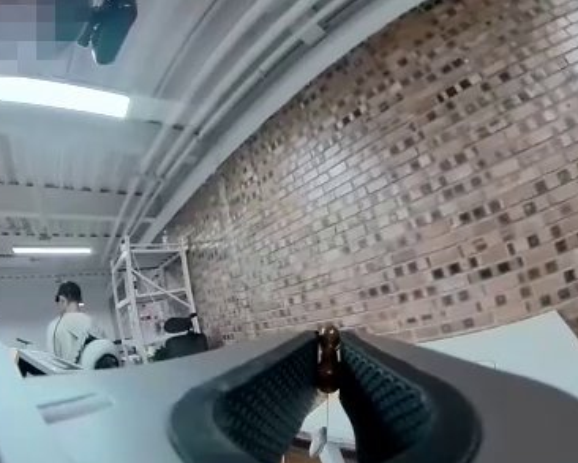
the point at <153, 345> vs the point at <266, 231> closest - the point at <266, 231>
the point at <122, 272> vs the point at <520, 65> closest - the point at <520, 65>
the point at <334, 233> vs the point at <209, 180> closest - the point at <334, 233>
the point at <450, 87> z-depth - 81 centimetres
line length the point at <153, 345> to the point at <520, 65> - 332 centimetres
